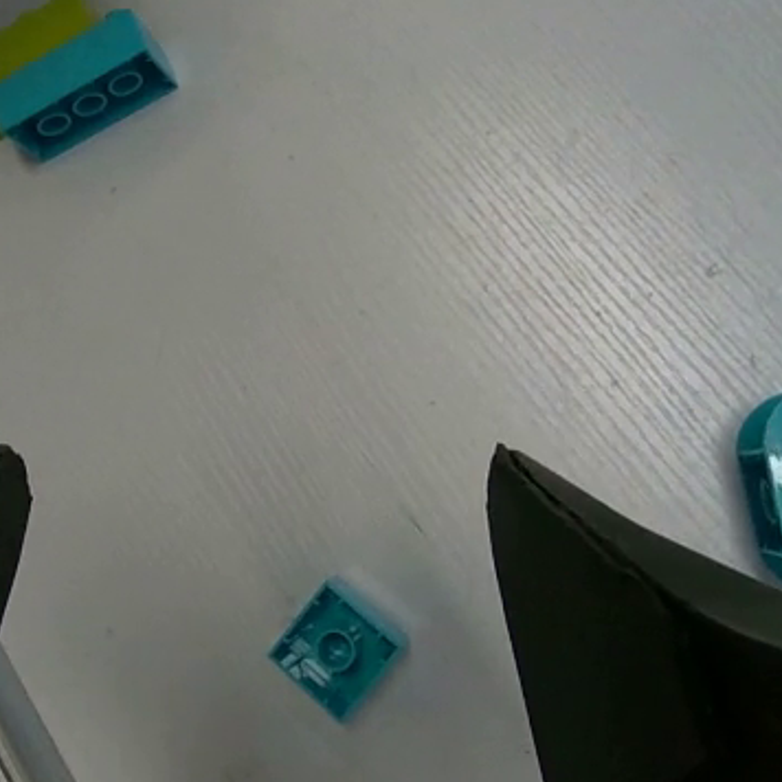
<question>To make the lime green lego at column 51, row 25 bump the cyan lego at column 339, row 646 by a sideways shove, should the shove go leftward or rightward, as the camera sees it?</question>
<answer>rightward</answer>
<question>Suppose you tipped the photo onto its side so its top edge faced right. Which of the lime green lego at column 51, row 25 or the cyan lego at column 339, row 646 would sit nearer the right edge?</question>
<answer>the lime green lego</answer>
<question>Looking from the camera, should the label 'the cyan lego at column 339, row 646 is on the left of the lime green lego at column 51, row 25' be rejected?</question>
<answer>yes</answer>
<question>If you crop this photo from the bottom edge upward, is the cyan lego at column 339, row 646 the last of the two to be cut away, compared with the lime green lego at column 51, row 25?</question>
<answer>no</answer>
